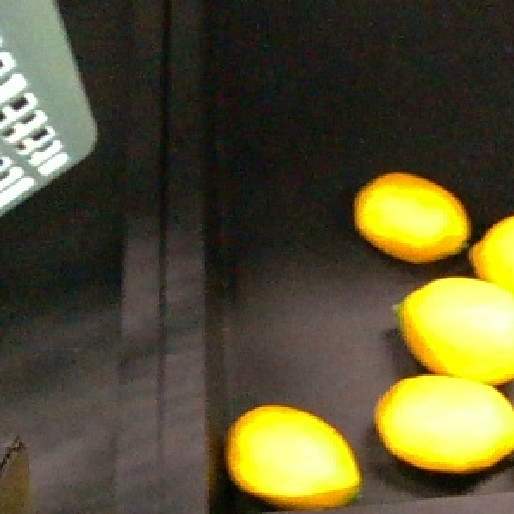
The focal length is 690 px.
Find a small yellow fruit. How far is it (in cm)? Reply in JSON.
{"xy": [438, 423], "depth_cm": 38.6}
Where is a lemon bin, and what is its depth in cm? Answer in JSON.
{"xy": [470, 226], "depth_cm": 48.6}
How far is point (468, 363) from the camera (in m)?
0.404
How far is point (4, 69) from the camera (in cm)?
24.8
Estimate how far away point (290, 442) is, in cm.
39.2
